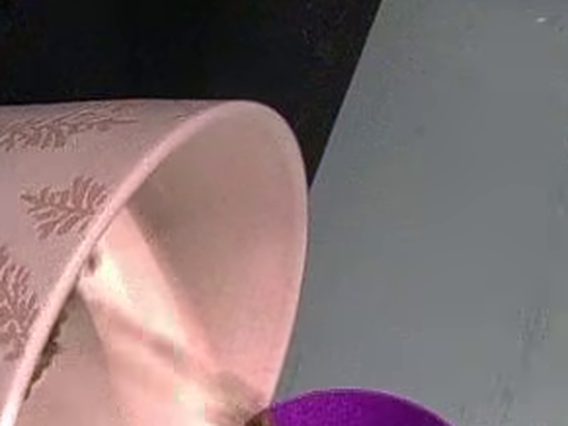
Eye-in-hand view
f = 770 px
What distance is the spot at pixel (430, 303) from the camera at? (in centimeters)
72.2
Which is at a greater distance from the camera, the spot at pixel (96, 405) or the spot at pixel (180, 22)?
spot at pixel (180, 22)
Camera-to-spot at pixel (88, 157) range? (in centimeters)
13.7
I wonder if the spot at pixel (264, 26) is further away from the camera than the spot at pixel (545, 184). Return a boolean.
false
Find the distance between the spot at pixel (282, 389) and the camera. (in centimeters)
73.1
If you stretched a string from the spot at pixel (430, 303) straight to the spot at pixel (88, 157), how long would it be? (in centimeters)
61.7
